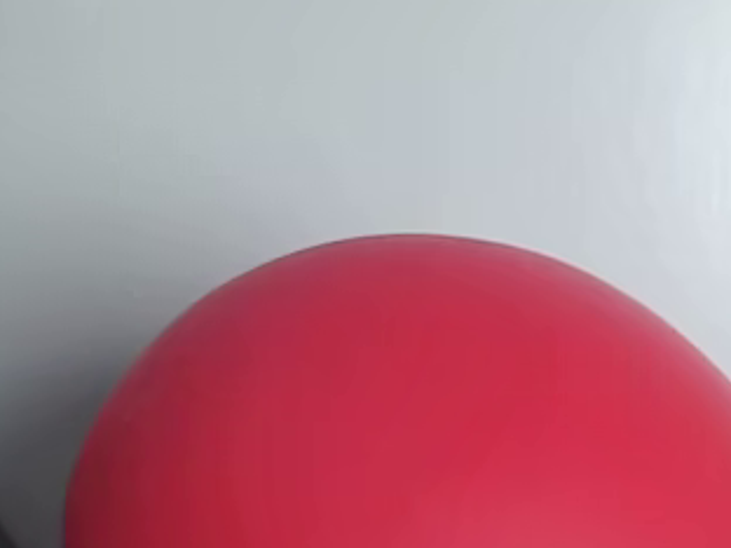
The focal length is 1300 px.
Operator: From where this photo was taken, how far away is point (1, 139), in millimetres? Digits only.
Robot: 229
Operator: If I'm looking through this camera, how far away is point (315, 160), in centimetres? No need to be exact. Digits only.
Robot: 22
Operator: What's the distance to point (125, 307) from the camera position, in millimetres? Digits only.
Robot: 225
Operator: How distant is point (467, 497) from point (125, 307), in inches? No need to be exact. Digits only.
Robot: 6
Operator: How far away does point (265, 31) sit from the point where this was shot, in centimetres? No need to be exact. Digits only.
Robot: 22
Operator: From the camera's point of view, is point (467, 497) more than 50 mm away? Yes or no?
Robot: Yes
